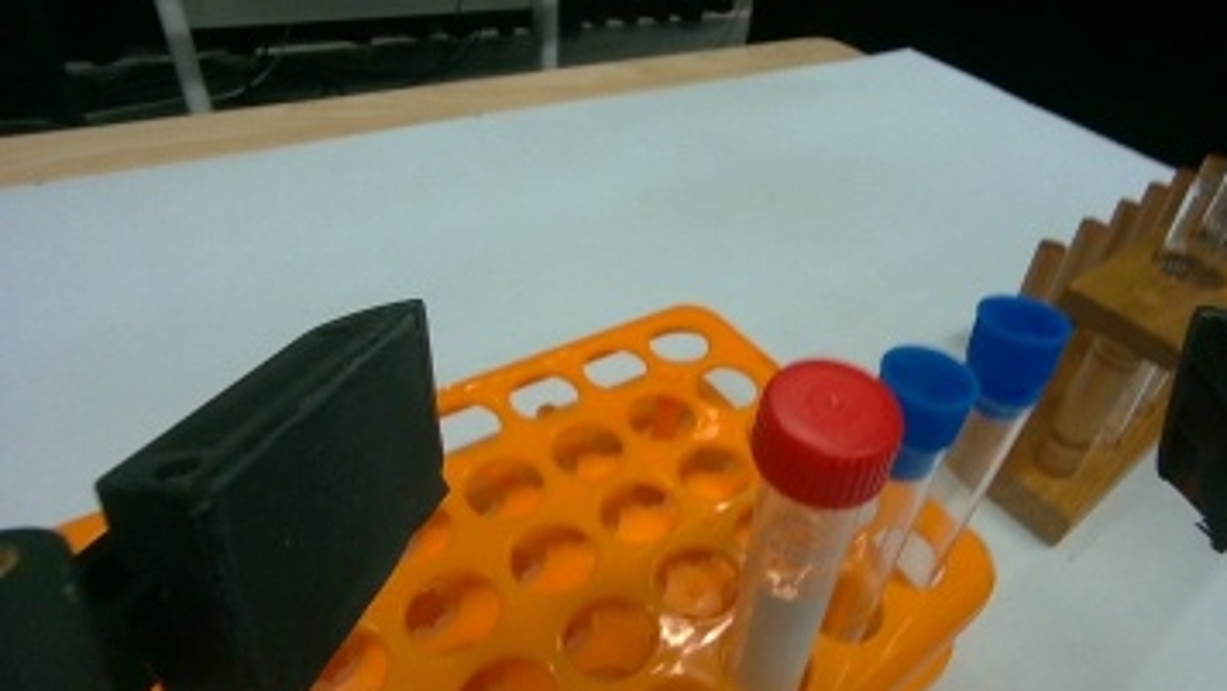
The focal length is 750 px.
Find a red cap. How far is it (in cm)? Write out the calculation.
Location: (826, 428)
Opposite edges: (803, 499), (848, 365)
Size in pixels = √((848 − 803)² + (499 − 365)²) = 141 px
Real size ≈ 2.1 cm
Distance from the camera = focal length × real size / size in pixels = 750 × 2.1 / 141 = 11.2 cm
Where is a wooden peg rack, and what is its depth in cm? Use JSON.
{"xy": [1101, 276], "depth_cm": 21.8}
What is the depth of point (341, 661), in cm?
14.1
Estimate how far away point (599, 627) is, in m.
0.154
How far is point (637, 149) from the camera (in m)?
0.431
